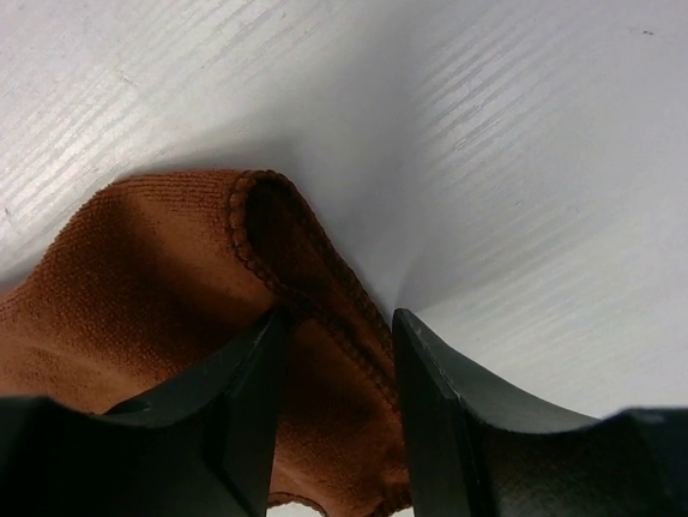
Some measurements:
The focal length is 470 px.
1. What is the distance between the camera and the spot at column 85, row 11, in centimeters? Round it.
11 cm
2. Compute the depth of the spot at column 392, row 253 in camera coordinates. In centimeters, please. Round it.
14 cm
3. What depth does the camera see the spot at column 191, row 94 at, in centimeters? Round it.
12 cm
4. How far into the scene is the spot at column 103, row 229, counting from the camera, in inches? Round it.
5 in
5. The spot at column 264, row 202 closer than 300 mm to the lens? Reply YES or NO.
YES
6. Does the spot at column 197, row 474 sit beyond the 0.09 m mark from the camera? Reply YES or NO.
NO
